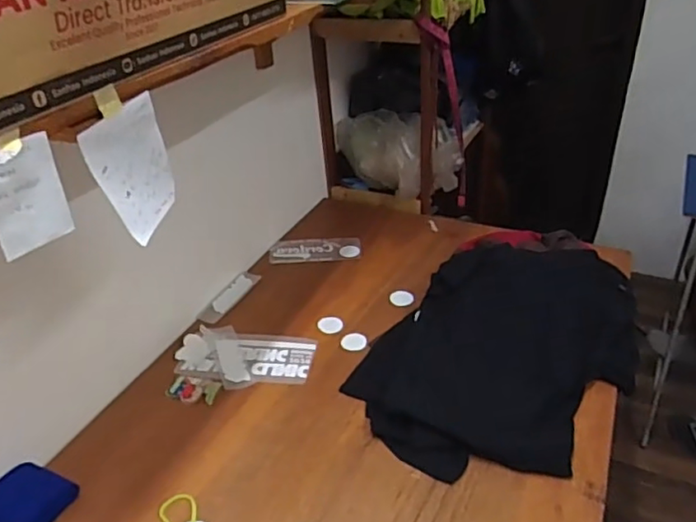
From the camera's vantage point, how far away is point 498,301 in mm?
1158

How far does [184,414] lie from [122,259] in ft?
1.057

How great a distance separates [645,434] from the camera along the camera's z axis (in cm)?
191.5

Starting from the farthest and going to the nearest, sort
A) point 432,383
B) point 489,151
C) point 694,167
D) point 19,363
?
point 489,151
point 694,167
point 432,383
point 19,363

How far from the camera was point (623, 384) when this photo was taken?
43.87 inches

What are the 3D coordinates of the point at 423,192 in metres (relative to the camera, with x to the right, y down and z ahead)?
(0.227, -0.206, 1.734)

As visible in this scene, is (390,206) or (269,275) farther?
(390,206)

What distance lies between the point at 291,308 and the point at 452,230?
0.526m

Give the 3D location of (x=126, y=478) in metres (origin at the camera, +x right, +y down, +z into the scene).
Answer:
(-0.383, 0.377, 1.008)

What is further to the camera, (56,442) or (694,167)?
(694,167)

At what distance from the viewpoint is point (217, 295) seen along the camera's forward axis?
143.2 centimetres

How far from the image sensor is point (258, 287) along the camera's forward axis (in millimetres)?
1464

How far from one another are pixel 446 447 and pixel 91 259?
0.711 metres

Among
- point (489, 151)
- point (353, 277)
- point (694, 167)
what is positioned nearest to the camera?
point (353, 277)

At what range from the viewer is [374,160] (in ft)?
5.740

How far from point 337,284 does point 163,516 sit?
68.9cm

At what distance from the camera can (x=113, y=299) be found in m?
1.125

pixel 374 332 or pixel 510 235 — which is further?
pixel 510 235

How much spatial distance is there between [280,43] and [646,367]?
5.513 feet

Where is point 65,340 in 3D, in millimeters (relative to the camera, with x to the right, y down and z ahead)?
(-503, 142, 1045)

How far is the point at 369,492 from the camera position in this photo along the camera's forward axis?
954 millimetres

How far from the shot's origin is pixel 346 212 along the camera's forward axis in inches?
69.77

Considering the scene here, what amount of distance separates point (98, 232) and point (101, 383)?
0.293 meters
